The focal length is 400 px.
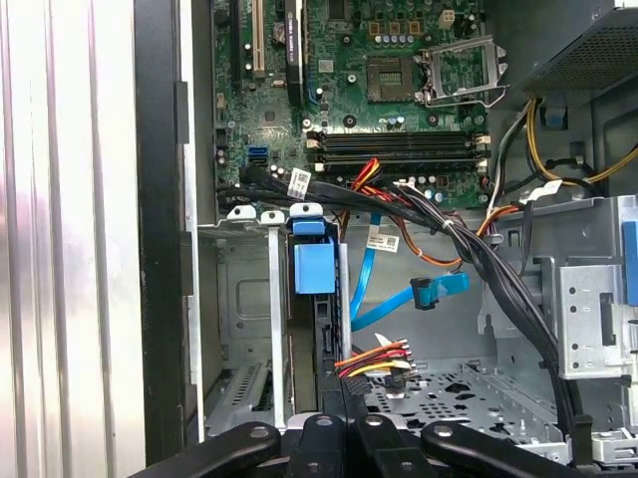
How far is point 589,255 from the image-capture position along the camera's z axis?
236 millimetres

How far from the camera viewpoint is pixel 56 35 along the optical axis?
1.202 feet

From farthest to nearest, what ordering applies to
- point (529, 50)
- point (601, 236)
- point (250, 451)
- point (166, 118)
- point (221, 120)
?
point (221, 120) → point (529, 50) → point (601, 236) → point (166, 118) → point (250, 451)

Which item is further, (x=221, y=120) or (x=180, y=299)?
(x=221, y=120)

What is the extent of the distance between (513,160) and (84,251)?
0.409 meters

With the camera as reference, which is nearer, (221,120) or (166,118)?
(166,118)

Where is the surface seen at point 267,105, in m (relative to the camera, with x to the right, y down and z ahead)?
(-0.044, -0.124, 0.354)

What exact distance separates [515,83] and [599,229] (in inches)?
6.13

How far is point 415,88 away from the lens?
1.175 feet

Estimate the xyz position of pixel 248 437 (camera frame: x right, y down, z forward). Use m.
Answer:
(-0.018, 0.051, 0.103)

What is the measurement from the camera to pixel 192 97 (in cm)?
20.0

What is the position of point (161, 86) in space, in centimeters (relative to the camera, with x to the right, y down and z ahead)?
(-7.6, -7.8, 19.4)

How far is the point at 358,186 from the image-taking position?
29.3 centimetres

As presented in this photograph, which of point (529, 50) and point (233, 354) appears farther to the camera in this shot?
point (233, 354)

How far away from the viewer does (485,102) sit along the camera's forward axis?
34.6cm

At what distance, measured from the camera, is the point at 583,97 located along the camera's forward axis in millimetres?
351

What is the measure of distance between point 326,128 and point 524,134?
0.186 m

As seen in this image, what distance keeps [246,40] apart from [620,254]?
1.068ft

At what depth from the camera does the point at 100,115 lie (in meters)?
0.367

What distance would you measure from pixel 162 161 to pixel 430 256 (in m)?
0.246

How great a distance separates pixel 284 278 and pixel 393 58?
24.9cm

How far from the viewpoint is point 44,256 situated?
36.2 cm

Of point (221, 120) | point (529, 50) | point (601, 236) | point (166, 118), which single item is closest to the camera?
point (166, 118)
